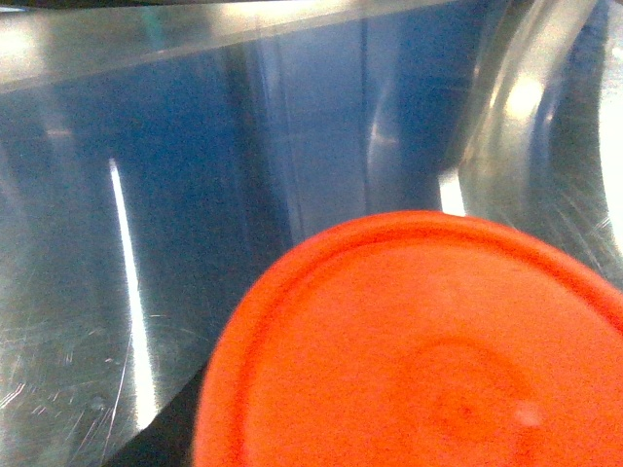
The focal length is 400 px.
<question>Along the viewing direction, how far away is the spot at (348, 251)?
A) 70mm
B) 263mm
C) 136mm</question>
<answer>A</answer>
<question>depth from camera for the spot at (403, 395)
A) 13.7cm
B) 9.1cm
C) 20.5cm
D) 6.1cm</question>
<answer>D</answer>
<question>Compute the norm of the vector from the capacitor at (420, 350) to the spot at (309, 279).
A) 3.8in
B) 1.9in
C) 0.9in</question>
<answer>C</answer>
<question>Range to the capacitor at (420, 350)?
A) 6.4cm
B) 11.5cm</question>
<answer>A</answer>
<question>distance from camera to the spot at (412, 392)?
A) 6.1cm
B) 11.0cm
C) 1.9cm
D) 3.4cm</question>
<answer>A</answer>
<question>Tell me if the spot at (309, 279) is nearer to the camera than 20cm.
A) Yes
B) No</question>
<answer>A</answer>
